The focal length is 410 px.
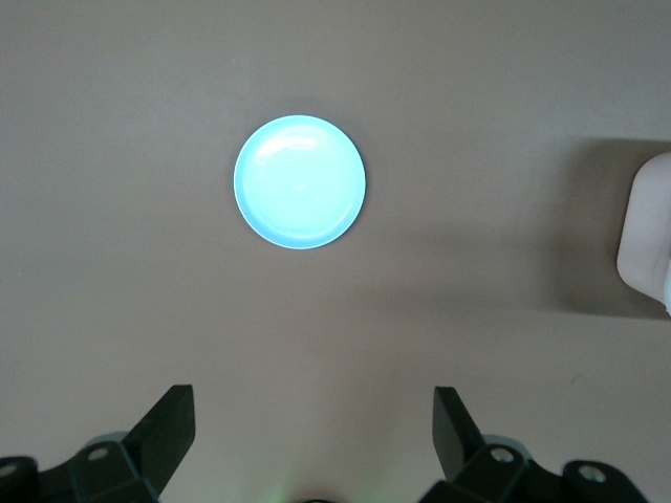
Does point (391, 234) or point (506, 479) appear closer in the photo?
point (506, 479)

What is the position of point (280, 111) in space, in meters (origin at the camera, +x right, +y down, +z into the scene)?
(-0.082, -0.203, 0.570)

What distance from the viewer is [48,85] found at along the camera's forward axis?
0.572m

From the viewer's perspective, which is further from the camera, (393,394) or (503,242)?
(393,394)

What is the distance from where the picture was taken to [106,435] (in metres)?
0.661

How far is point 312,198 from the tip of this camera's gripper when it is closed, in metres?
0.447

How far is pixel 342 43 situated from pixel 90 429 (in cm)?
73.0

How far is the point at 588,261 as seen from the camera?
59.8 cm

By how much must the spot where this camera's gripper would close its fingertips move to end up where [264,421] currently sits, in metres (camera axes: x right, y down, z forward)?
(-0.111, 0.210, 0.501)

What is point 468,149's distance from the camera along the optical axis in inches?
22.54

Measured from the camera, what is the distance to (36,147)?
589 mm

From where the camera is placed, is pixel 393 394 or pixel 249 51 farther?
pixel 393 394

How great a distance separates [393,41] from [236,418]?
62.1 cm

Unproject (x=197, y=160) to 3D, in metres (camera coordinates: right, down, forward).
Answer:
(-0.204, -0.138, 0.586)

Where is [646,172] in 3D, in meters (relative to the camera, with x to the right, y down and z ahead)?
(0.412, -0.112, 0.540)

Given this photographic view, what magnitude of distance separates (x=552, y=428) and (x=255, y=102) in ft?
2.242

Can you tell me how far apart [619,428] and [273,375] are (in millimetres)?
564

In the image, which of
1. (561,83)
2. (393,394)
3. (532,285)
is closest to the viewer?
(561,83)

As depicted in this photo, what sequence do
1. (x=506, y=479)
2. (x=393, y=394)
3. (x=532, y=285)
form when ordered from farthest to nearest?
1. (x=393, y=394)
2. (x=532, y=285)
3. (x=506, y=479)

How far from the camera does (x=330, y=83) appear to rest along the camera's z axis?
56.1 cm

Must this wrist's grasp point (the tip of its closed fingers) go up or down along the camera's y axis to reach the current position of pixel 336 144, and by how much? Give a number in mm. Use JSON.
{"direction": "up", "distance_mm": 218}

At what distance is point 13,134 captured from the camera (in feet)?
1.924

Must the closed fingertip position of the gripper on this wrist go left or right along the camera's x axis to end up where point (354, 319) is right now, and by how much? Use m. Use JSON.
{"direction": "right", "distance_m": 0.035}

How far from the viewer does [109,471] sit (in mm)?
98

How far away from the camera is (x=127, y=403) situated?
2.186ft

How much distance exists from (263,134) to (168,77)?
15.8cm

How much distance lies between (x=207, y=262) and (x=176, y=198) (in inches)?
4.10
